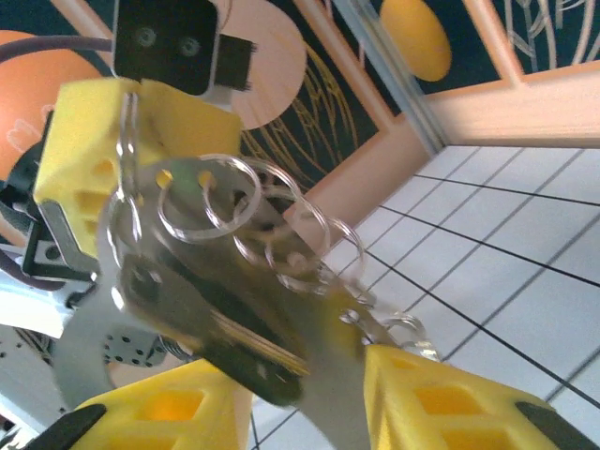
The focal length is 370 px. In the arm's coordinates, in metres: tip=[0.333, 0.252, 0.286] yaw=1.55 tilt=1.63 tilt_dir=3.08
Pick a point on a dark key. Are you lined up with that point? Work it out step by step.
Dark key: pixel (225, 323)
Where the gripper would land if lowered vertically: (307, 365)
Error right in the image ≈ -0.001 m
Error up in the image ≈ -0.013 m (as if seen from straight overhead; perspective puts the point's pixel above the landing spot)
Image right, in the arm's axes = (cos(yaw), sin(yaw)) = (cos(1.55), sin(1.55)) = (0.021, 1.000)
Image up, in the arm's axes = (-sin(yaw), cos(yaw)) = (-1.000, 0.021)
Move = error right · image right + error up · image up = -0.001 · (0.021, 1.000) + (-0.013) · (-1.000, 0.021) = (0.013, -0.001) m
Goal = tip + move = (0.333, 0.252) + (0.013, -0.001) = (0.346, 0.251) m
Distance to move = √(0.013² + (-0.001)²) = 0.013 m
Lined up (within 0.02 m)? 0.013 < 0.02, so yes
